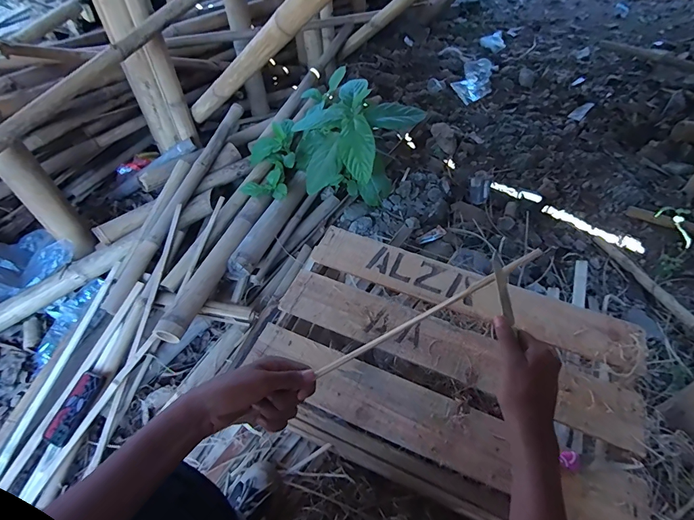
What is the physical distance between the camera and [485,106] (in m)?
1.769

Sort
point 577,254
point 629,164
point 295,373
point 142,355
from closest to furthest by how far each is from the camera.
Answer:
1. point 295,373
2. point 142,355
3. point 577,254
4. point 629,164

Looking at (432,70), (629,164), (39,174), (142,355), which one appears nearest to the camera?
(142,355)

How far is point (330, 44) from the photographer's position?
175.7 centimetres

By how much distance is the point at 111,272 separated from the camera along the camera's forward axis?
1.105 m

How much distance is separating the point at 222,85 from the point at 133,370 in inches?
33.71

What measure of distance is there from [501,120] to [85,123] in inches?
66.13

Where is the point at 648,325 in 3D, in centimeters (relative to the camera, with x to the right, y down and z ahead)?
(85.8, 18.6, 104.5)

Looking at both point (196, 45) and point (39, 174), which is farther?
point (196, 45)

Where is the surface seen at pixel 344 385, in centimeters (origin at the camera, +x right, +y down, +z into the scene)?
(-0.5, 19.8, 57.9)

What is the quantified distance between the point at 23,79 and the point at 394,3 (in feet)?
4.557

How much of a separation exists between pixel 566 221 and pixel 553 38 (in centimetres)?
162.9

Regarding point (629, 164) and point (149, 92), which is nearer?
point (149, 92)

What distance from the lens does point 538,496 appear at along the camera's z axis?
0.353 m

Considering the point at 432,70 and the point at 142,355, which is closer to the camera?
the point at 142,355

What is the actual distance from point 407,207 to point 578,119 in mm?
966

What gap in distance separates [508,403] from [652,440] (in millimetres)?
634

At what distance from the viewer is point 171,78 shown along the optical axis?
124.0cm

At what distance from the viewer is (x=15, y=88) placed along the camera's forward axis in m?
1.173

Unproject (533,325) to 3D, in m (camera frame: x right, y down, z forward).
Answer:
(0.319, 0.113, 0.628)

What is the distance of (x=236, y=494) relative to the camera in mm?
759

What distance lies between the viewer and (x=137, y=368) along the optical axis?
37.40 inches

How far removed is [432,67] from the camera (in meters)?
2.025
